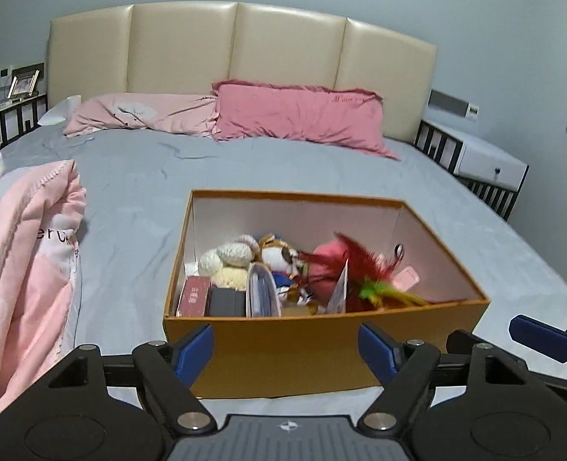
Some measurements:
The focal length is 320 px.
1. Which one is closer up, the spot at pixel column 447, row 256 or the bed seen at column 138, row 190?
The spot at pixel column 447, row 256.
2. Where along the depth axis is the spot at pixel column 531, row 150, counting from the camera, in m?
1.27 m.
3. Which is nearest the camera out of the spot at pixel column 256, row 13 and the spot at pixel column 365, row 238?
The spot at pixel column 365, row 238.
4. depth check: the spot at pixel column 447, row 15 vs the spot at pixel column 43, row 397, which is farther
The spot at pixel column 447, row 15.
